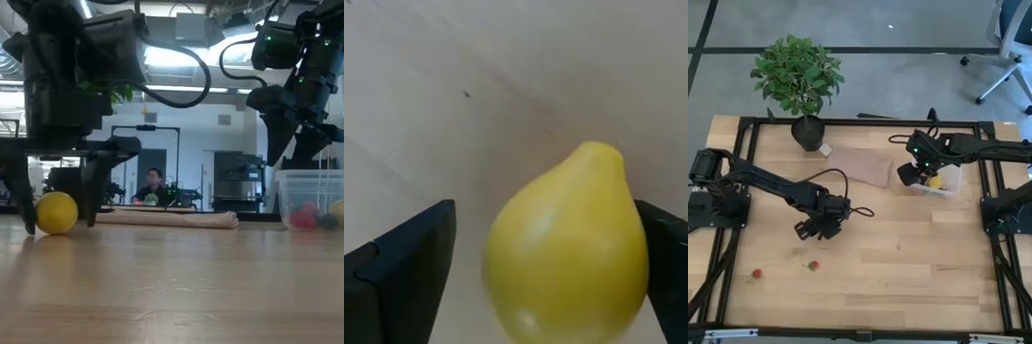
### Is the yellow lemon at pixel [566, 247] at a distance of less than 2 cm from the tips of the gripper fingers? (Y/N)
N.

